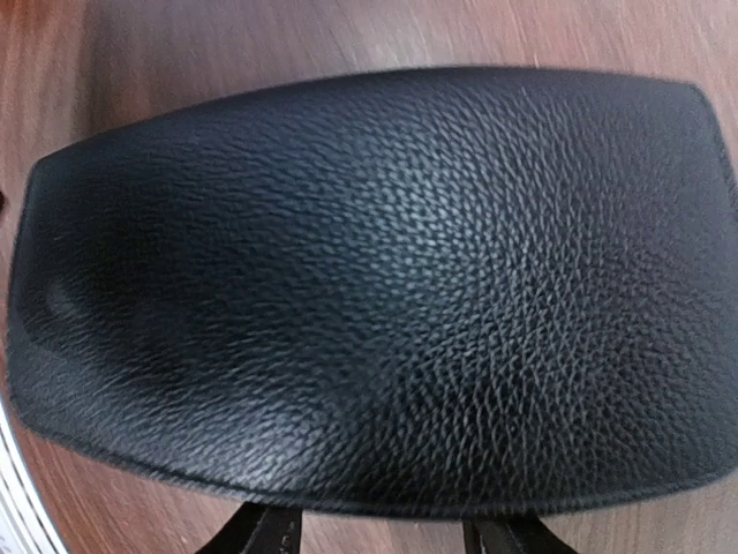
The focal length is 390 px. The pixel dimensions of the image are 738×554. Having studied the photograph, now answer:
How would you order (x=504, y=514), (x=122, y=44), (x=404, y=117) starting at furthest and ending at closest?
1. (x=122, y=44)
2. (x=404, y=117)
3. (x=504, y=514)

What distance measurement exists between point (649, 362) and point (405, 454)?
0.054 m

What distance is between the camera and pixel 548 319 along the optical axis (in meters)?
0.071

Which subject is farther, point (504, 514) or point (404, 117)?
point (404, 117)

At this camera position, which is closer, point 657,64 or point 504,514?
point 504,514

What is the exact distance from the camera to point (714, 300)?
0.064 metres

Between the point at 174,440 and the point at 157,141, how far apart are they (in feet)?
0.264

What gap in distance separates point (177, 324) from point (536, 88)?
10.2 centimetres

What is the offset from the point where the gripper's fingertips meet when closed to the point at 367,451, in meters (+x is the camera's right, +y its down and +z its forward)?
(-0.003, -0.020, -0.021)

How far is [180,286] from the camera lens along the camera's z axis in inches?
3.37

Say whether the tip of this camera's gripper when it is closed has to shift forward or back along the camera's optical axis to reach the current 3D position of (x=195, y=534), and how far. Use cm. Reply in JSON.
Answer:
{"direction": "forward", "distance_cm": 3.4}

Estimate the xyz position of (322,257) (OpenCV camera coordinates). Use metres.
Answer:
(-0.011, -0.003, 0.081)

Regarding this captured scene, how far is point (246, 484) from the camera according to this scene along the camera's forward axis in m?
0.073

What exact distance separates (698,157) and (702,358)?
0.048 metres

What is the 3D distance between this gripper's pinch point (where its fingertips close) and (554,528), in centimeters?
7.0

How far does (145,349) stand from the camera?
0.275 ft

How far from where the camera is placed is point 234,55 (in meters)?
0.115

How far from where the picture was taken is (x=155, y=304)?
86mm

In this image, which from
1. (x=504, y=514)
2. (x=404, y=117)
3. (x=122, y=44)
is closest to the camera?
(x=504, y=514)

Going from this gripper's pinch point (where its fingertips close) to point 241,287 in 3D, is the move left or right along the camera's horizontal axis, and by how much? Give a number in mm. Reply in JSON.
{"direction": "left", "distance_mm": 31}

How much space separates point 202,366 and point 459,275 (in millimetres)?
59

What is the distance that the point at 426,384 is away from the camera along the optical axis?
0.238 ft

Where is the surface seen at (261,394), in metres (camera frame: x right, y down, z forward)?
(-0.024, 0.025, 0.077)

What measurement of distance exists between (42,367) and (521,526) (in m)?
0.136

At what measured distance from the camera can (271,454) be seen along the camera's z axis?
0.074m

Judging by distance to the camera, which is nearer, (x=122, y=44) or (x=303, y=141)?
(x=303, y=141)

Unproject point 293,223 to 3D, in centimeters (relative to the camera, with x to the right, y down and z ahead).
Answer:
(-1.8, -1.1, 8.4)
